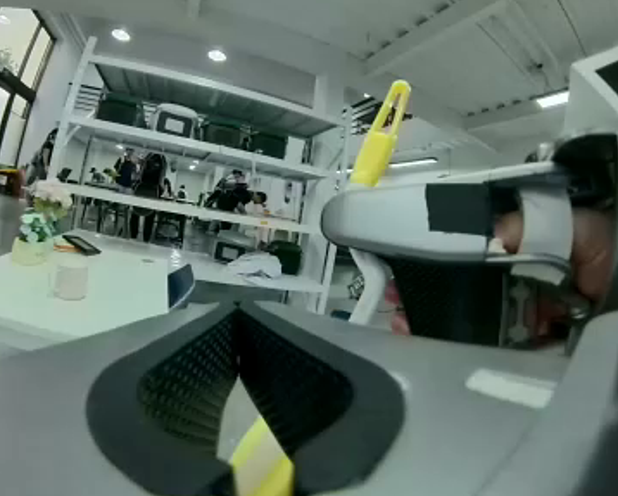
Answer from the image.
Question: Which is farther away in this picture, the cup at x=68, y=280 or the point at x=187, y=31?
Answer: point at x=187, y=31

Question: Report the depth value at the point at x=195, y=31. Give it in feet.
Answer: 5.6

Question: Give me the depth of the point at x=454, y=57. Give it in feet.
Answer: 7.4

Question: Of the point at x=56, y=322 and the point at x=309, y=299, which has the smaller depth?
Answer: point at x=56, y=322

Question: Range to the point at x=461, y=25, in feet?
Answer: 5.2

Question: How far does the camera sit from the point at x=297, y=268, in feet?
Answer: 7.2

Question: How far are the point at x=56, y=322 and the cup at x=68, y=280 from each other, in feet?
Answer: 0.4

